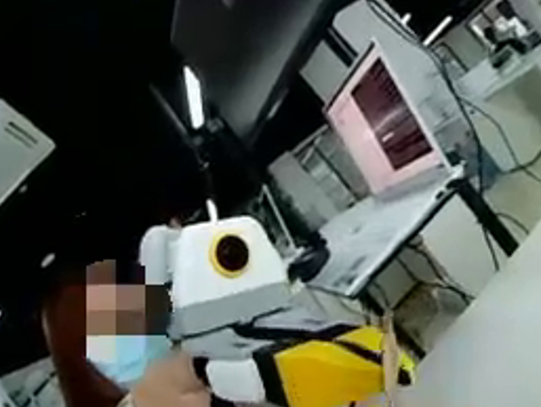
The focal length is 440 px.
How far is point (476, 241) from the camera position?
189.7 centimetres

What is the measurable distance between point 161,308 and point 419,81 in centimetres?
420.0

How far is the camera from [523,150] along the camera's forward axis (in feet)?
10.785

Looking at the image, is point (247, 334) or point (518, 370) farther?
point (518, 370)

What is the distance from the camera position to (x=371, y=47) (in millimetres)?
653

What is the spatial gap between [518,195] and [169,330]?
323.0 centimetres

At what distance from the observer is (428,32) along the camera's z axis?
17.139ft

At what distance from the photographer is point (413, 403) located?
17.29 inches

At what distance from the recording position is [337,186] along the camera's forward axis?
560.4 cm

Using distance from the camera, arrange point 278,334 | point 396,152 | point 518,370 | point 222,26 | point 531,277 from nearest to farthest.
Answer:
point 278,334, point 518,370, point 531,277, point 396,152, point 222,26

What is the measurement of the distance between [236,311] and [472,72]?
12.205ft

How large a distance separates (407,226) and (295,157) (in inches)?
206.95

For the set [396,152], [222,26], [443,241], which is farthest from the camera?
[443,241]

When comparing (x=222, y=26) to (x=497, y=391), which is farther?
(x=222, y=26)

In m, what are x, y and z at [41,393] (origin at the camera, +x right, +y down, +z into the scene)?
(-2.379, 1.749, 3.697)

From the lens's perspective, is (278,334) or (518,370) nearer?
(278,334)

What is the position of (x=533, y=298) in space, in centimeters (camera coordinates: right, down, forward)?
(28.1, 10.5, 41.6)

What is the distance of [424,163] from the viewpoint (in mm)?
678

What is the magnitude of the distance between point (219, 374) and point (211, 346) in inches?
1.10

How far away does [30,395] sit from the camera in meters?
3.642

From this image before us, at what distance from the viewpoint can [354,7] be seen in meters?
4.519

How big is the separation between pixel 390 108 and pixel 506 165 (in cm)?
332.1

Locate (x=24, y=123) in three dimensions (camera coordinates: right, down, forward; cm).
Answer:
(-160.9, -49.6, 251.4)
